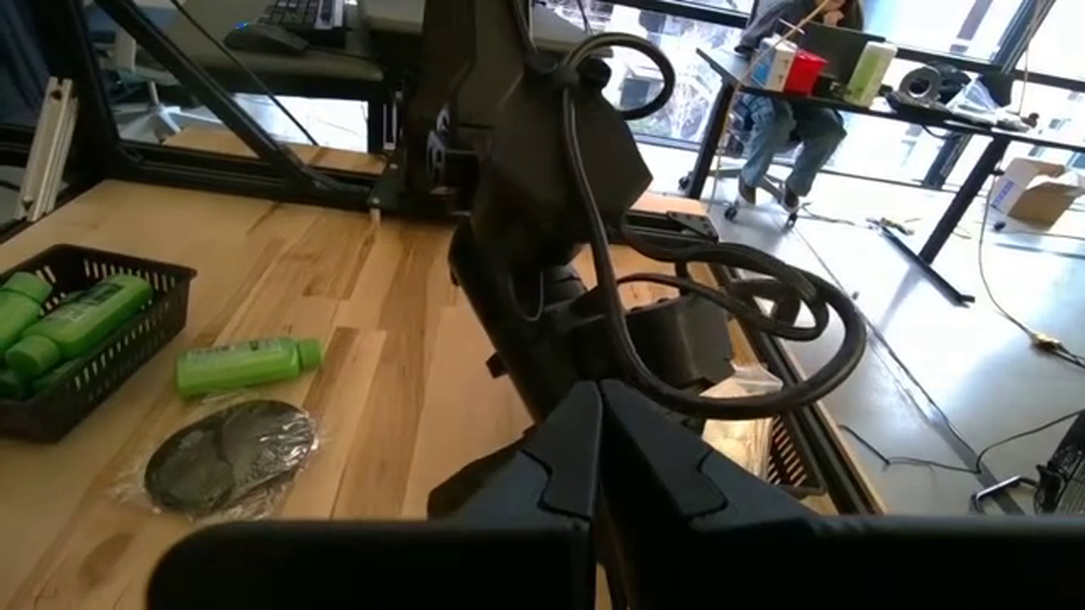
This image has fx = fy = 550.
Edge to edge, how wide is the green bottle seen at (x=255, y=363) in mm? Just the number.
=> 33
How far does the camera sit from the green bottle seen at (x=255, y=363) in mm? Just the number.
=> 405
